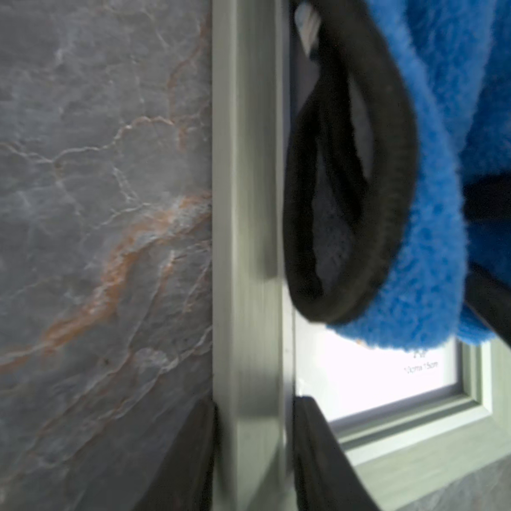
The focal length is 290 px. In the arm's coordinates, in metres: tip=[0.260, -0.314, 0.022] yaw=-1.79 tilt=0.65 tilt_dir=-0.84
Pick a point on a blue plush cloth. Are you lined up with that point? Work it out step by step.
Blue plush cloth: at (483, 55)
Going straight down, the gripper lands at: (245, 413)
Offset right in the image ≈ 0.036 m
Offset up in the image ≈ 0.091 m
Image right, in the arm's axes = (cos(yaw), sin(yaw)) = (cos(-1.79), sin(-1.79)) = (-0.217, -0.976)
Image up, in the arm's axes = (-sin(yaw), cos(yaw)) = (0.976, -0.217)
Move = offset right * image right + offset up * image up = 0.036 * (-0.217, -0.976) + 0.091 * (0.976, -0.217) = (0.081, -0.055) m
Target = tip + move = (0.260, -0.314) + (0.081, -0.055) = (0.341, -0.369) m
Distance to move = sqrt(0.081^2 + (-0.055)^2) = 0.098 m
Lined up (within 0.02 m)? 0.098 >= 0.02, so no
